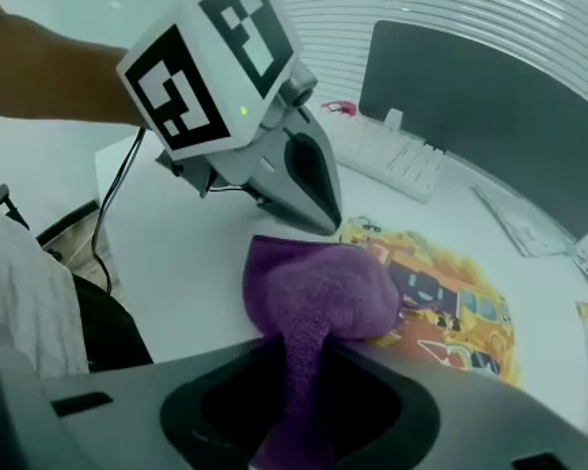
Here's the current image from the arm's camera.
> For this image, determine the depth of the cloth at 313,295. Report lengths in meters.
0.110 meters.
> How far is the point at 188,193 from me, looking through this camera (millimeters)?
238 millimeters.
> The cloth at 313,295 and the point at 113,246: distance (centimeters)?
21.6 centimeters.
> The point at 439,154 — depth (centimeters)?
28.9 centimeters.
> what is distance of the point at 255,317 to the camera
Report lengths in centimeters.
12.8 centimeters.
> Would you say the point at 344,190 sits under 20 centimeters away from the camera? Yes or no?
No.
